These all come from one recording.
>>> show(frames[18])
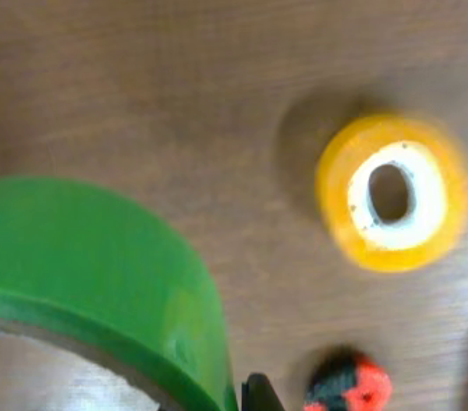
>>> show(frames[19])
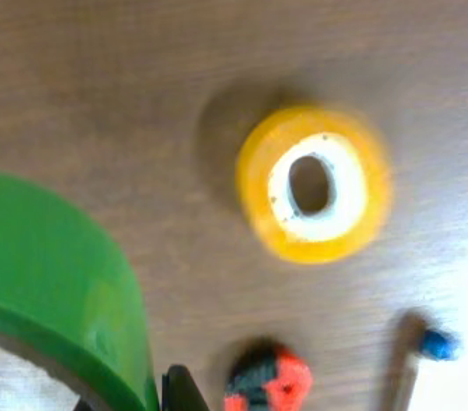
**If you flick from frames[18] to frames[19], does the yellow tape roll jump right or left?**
left

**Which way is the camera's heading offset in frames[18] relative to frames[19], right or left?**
left

